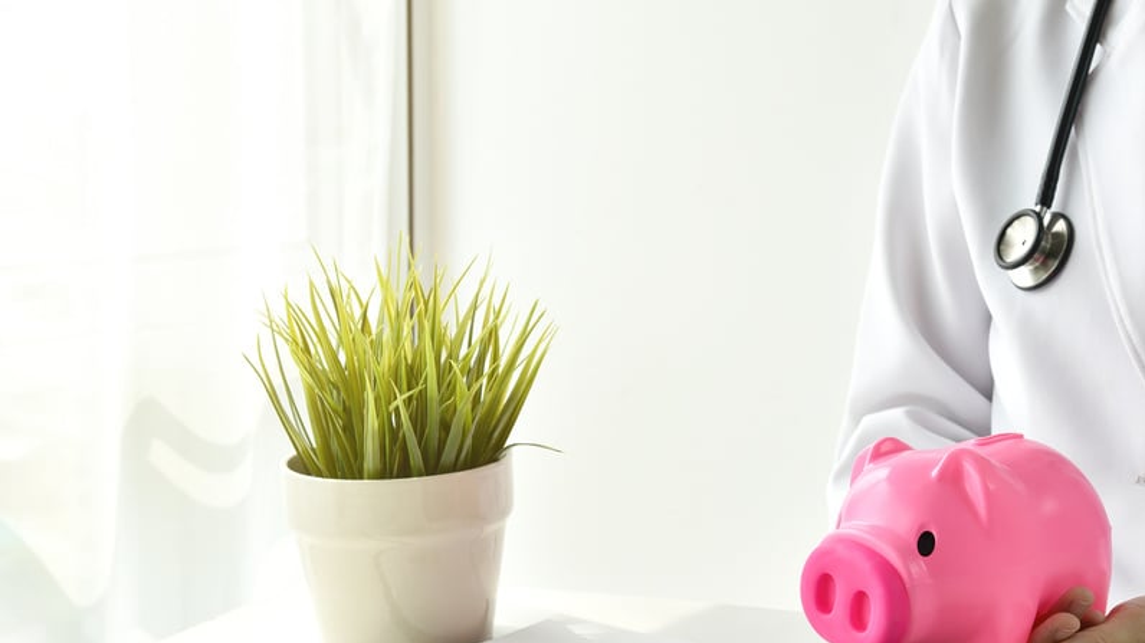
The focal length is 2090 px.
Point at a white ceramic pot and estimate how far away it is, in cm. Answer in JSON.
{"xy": [400, 557], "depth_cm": 107.8}
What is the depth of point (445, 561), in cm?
108.9
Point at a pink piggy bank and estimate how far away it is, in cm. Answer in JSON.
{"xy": [957, 550], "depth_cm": 94.4}
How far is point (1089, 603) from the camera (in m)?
0.996
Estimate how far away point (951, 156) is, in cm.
132.0
